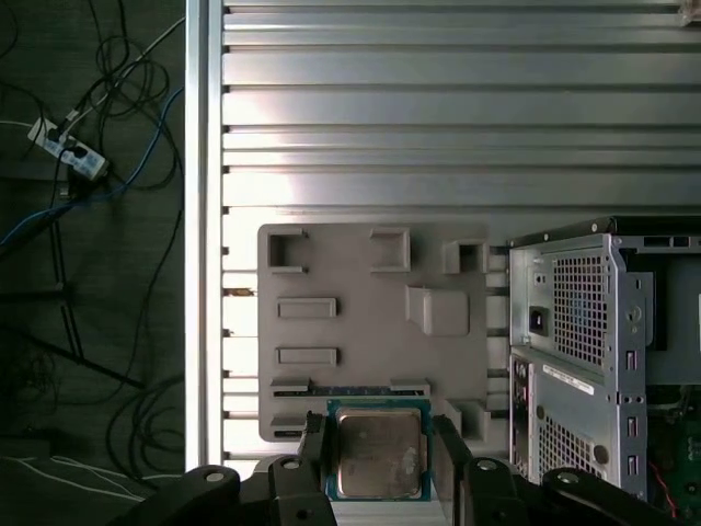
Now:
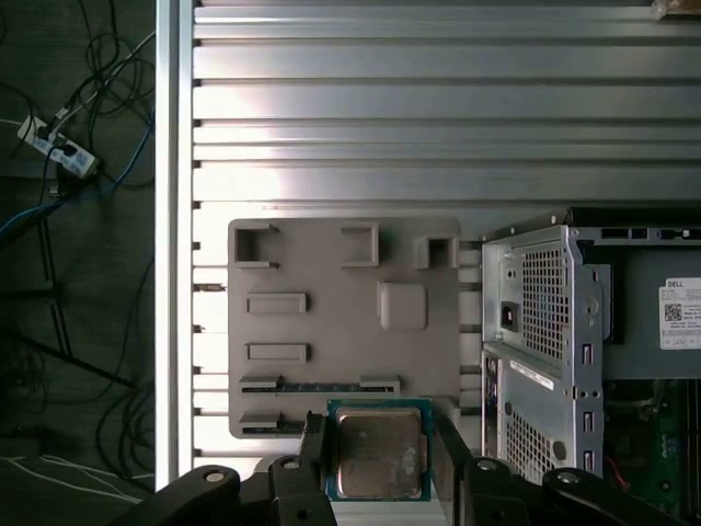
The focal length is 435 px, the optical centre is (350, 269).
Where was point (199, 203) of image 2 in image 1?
[228, 208]
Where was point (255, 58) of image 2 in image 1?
[283, 65]
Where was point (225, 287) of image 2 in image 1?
[254, 292]
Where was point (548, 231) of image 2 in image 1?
[586, 239]
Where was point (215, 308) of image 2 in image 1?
[244, 312]
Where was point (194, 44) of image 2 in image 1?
[223, 50]
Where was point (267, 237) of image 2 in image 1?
[296, 242]
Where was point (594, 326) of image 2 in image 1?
[637, 332]
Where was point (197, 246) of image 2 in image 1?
[226, 250]
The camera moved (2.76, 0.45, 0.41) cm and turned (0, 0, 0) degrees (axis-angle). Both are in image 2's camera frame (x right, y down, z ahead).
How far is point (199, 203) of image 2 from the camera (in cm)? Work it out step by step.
Match in image 1: (228, 208)
Lens distortion: small
Without the rotation = (228, 208) rotated by (0, 0, 0) degrees = (228, 208)
Shift in x = 228 - 199 = 29 px
Pixels from centre = 228 - 350 = -122 px
Depth = (focal length · move right - pixels from centre · move ahead) / shift = (435 · 2.76 - (-122) · 0.41) / 29 = (1200.6 - (-50.02)) / 29 = 1250.62 / 29 = 43.1 cm
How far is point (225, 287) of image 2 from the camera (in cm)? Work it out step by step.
Match in image 1: (254, 292)
Lens distortion: small
Without the rotation = (254, 292) rotated by (0, 0, 0) degrees = (254, 292)
Shift in x = 254 - 225 = 29 px
Pixels from centre = 254 - 350 = -96 px
Depth = (focal length · move right - pixels from centre · move ahead) / shift = (435 · 2.76 - (-96) · 0.41) / 29 = (1200.6 - (-39.36)) / 29 = 1239.96 / 29 = 42.8 cm
